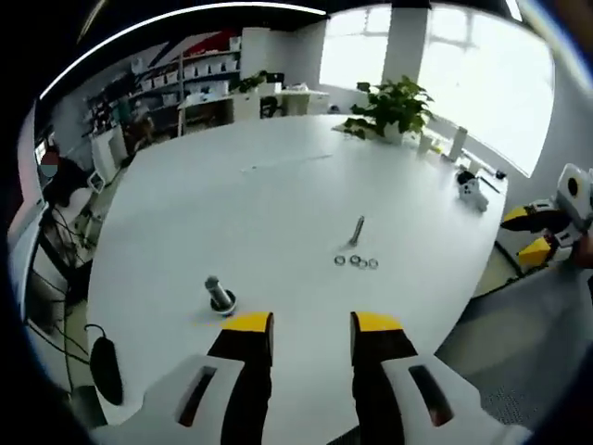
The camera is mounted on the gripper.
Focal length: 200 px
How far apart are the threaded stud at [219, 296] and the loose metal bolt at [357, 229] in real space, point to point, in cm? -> 23.5 cm.
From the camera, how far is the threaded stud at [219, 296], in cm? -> 21.0 cm.
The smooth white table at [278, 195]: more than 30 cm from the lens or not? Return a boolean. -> True
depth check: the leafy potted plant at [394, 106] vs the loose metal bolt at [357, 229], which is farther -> The leafy potted plant.
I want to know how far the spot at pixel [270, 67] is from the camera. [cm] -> 369.9 cm.
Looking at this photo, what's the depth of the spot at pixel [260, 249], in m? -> 0.322 m.
